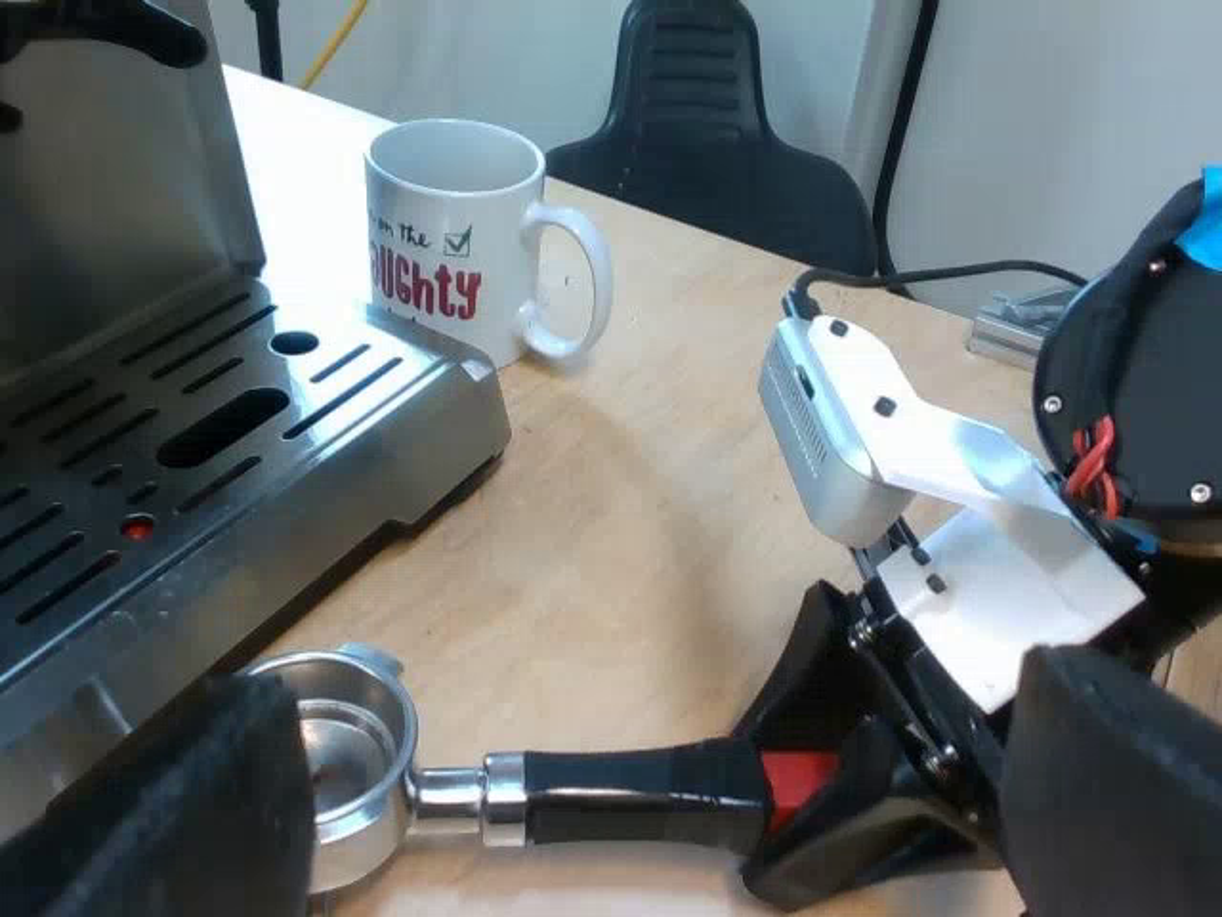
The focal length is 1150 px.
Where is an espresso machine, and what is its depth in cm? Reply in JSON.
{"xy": [214, 444], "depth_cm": 41.9}
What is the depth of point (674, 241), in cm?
69.0
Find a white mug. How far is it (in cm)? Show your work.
Position in the image: (461, 214)
Edge pixels: (371, 247), (600, 236)
Span in the image = sqrt((600 - 371)^2 + (247 - 236)^2) = 229 px
True span: about 10.5 cm
Distance from the camera = focal length * true span / span in the image = 1150 * 10.5 / 229 = 52.7 cm
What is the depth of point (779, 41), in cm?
132.9
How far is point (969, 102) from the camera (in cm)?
138.4
